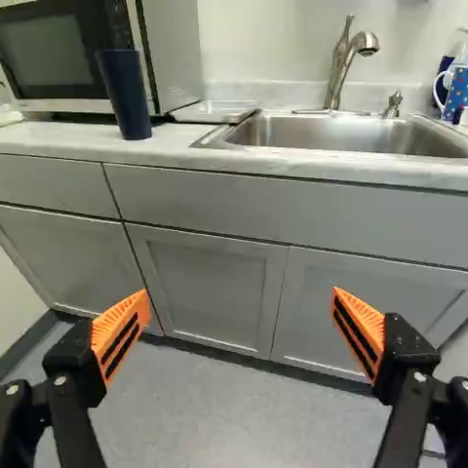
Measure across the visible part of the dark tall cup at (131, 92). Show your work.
Real span ≈ 7.6 cm
Edges: (109, 97), (145, 90)
Span in pixels = √((145 - 109)² + (97 - 90)²) = 37 px
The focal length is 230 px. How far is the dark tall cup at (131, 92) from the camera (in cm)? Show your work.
Depth = focal length · real span / span in pixels = 230 · 7.6 / 37 = 47.2 cm
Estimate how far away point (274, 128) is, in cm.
83.4
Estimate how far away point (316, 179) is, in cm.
44.8
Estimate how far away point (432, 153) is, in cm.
59.5
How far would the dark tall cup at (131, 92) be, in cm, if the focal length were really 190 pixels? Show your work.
Depth = focal length · real span / span in pixels = 190 · 7.6 / 37 = 39.0 cm
